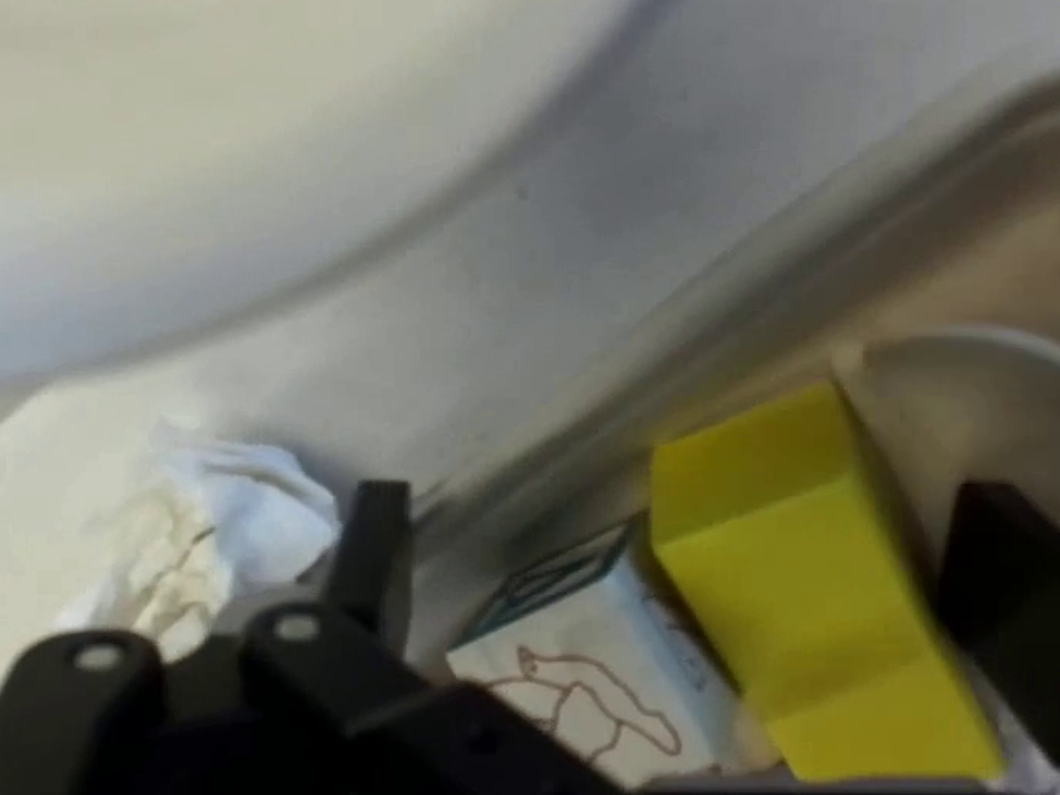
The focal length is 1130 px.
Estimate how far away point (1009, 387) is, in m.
0.16
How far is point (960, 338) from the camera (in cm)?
15.8
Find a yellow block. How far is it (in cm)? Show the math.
Position in the image: (805, 578)
Endpoints: (717, 657), (913, 573)
Span in pixels = √((913 − 717)² + (657 − 573)²) = 213 px
Actual span ≈ 2.8 cm
Depth = focal length × actual span / span in pixels = 1130 × 2.8 / 213 = 14.9 cm
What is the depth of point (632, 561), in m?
0.15
